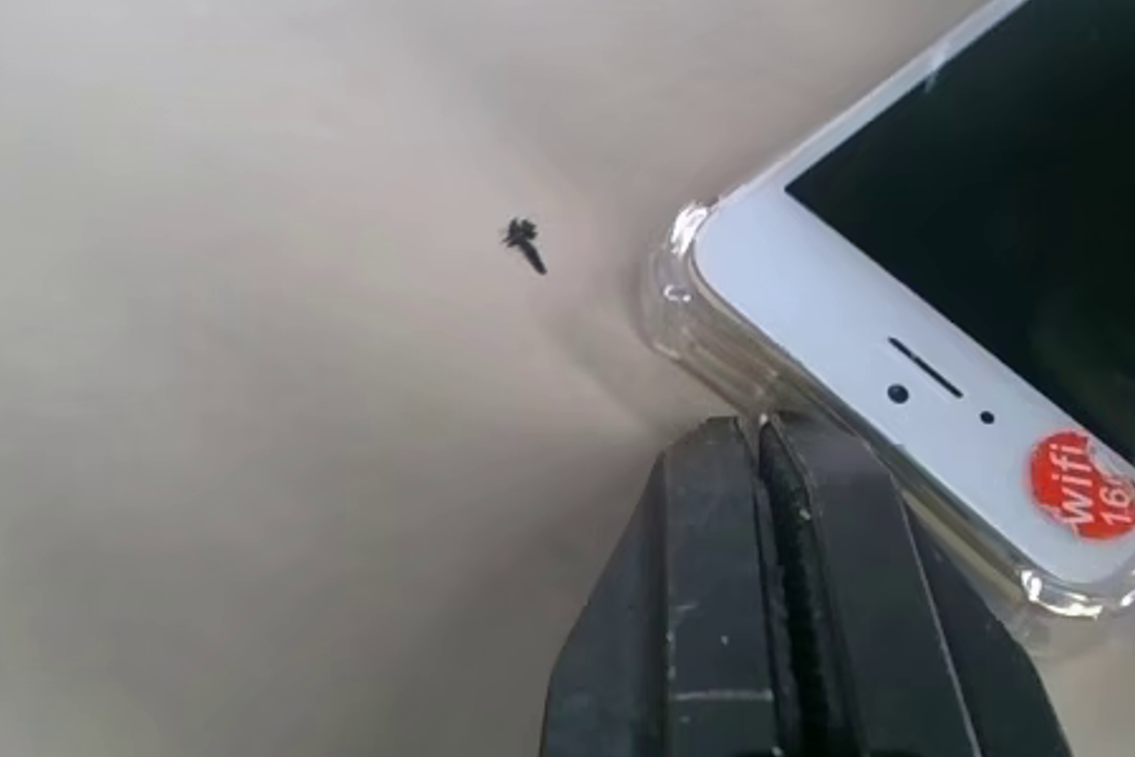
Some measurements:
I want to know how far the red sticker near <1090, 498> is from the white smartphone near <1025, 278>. 2.7 cm
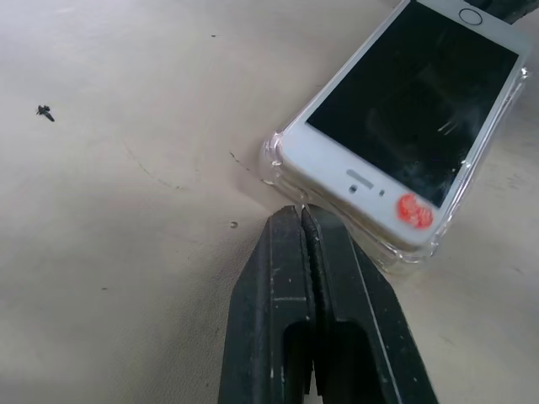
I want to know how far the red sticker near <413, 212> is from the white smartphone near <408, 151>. 2.1 cm
